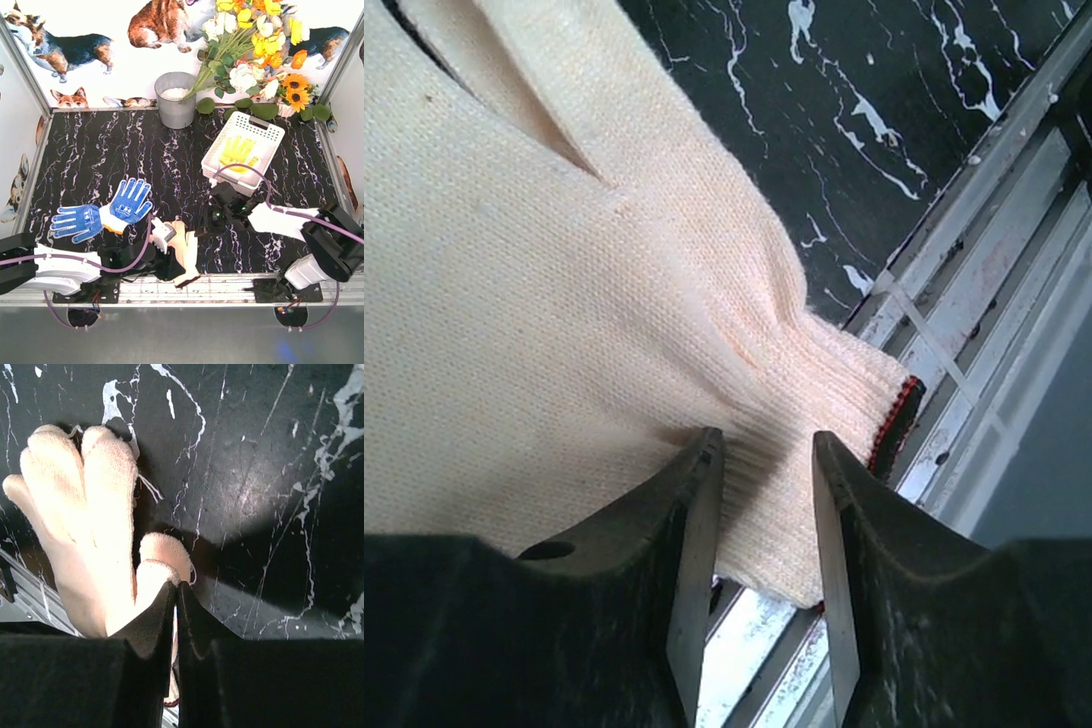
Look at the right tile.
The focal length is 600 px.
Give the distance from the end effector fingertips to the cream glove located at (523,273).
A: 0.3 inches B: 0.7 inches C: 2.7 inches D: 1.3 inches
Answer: C
